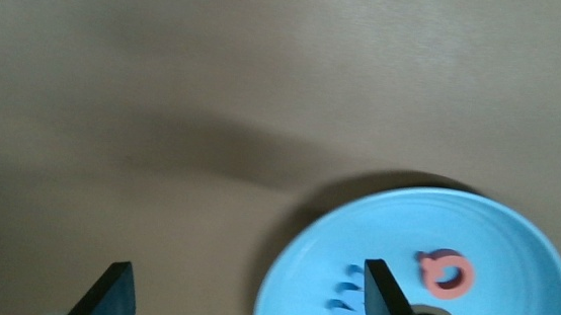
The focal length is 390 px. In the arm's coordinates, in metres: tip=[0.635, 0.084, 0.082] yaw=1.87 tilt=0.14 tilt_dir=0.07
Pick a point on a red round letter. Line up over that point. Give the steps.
Red round letter: at (446, 272)
Where the gripper would land: (261, 184)
Error right in the image ≈ 0.120 m
Error up in the image ≈ -0.062 m
Image right, in the arm's axes = (cos(yaw), sin(yaw)) = (cos(1.87), sin(1.87)) = (-0.295, 0.956)
Image up, in the arm's axes = (-sin(yaw), cos(yaw)) = (-0.956, -0.295)
Move = error right * image right + error up * image up = 0.120 * (-0.295, 0.956) + (-0.062) * (-0.956, -0.295) = (0.024, 0.133) m
New position = tip + move = (0.635, 0.084) + (0.024, 0.133) = (0.659, 0.217) m
Length of the move = sqrt(0.024^2 + 0.133^2) = 0.135 m
Lined up before the move (within 0.02 m)? 0.135 >= 0.02, so no
